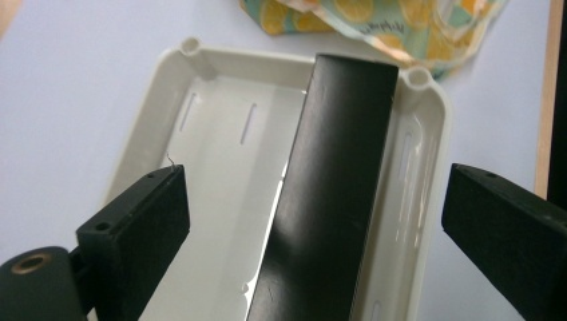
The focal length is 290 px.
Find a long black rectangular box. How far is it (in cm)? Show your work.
Location: (332, 194)
Edges: (283, 184), (372, 203)
Apparent span = sqrt((372 - 283)**2 + (203 - 184)**2) = 91 px
Physical span ~ 4.6 cm
Distance from the camera = focal length * physical span / apparent span = 290 * 4.6 / 91 = 14.7 cm
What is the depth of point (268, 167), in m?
0.220
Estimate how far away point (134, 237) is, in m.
0.066
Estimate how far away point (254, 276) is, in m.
0.202
